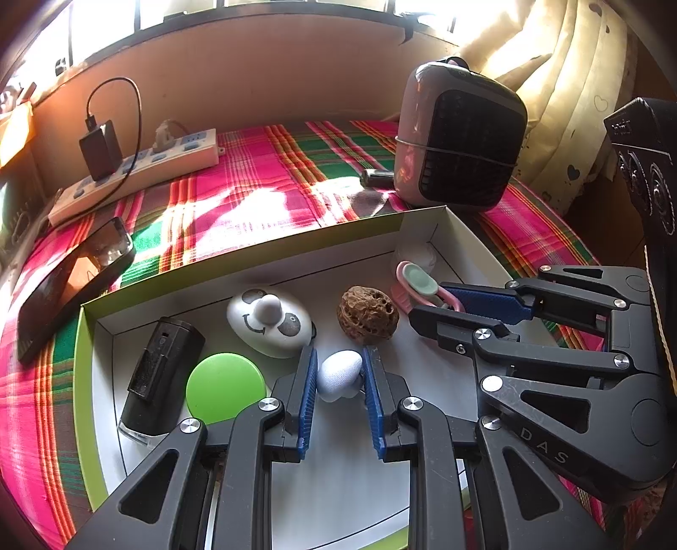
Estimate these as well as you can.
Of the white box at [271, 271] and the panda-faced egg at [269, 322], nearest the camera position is the panda-faced egg.
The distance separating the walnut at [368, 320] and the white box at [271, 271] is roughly 61 millimetres.
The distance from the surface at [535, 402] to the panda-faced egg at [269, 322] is 113 millimetres.
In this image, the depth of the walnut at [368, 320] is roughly 119 millimetres.
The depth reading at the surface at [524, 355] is 74 millimetres.
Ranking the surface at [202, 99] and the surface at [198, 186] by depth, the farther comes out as the surface at [202, 99].
